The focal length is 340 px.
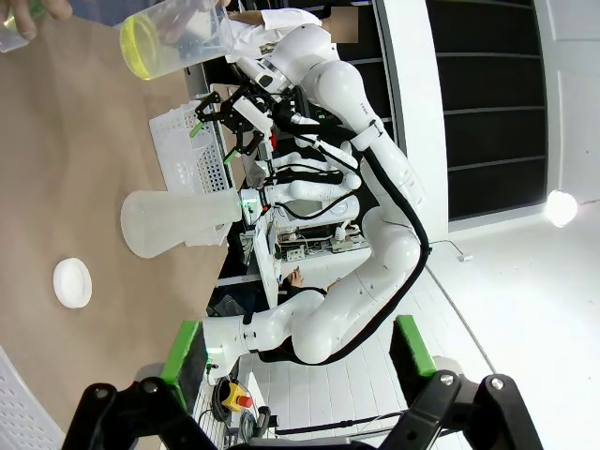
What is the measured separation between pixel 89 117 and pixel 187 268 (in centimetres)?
36.5

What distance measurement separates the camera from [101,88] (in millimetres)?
407

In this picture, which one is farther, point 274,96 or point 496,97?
point 496,97

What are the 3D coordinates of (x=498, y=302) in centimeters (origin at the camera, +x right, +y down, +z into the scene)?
(227.0, 81.6, 334.4)

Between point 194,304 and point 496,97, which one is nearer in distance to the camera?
point 194,304

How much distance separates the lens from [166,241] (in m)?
0.46

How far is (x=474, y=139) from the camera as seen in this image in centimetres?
442.5

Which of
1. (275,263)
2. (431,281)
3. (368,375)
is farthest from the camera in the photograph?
(431,281)

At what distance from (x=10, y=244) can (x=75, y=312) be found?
0.363 feet

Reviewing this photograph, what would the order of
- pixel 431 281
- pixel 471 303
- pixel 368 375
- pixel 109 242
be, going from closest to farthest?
pixel 109 242
pixel 368 375
pixel 471 303
pixel 431 281

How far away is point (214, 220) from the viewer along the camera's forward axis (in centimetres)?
45.5

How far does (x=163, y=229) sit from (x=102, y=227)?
8.7cm

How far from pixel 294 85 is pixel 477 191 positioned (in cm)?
501.4

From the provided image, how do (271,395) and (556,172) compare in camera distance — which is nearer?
(271,395)

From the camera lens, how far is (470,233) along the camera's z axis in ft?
15.54

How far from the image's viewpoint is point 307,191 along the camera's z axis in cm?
211.3

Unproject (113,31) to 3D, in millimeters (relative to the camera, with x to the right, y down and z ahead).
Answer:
(-312, -336, 442)

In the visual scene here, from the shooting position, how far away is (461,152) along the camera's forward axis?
4.51 m

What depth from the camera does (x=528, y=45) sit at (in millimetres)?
3801

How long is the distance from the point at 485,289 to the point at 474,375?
1317 mm

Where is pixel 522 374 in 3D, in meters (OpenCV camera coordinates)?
(2.058, 1.322, 2.440)

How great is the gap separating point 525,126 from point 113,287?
5.77 m

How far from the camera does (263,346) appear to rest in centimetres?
88.7
